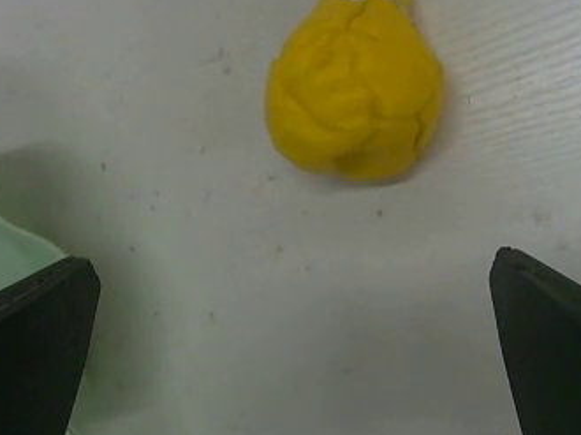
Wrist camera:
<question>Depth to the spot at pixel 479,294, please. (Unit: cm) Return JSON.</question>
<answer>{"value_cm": 25.9}</answer>
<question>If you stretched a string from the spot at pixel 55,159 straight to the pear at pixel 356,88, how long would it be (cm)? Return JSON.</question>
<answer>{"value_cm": 17.7}</answer>
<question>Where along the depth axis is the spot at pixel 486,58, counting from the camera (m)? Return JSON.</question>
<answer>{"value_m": 0.253}</answer>
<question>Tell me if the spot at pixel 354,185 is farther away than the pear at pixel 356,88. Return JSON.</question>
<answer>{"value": true}</answer>
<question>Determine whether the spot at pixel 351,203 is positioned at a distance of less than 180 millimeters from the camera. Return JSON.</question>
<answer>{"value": false}</answer>
